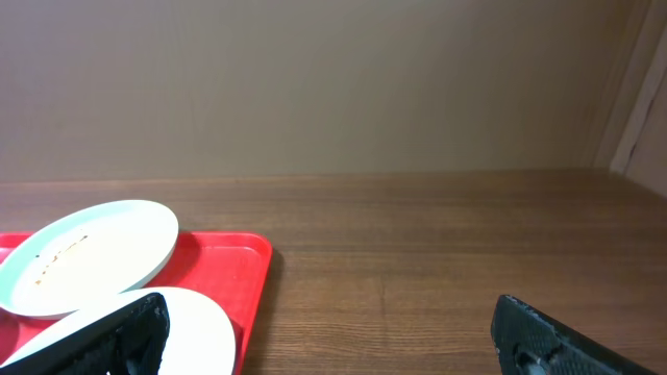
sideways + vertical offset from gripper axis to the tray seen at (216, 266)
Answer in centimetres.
left 13.5 and down 17.8
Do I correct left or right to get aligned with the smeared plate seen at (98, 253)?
left
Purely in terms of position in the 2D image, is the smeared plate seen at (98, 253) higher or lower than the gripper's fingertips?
higher
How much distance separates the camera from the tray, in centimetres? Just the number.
39.5
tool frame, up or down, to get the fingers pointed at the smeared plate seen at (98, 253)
down
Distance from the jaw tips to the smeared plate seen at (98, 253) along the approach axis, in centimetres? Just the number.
26.5
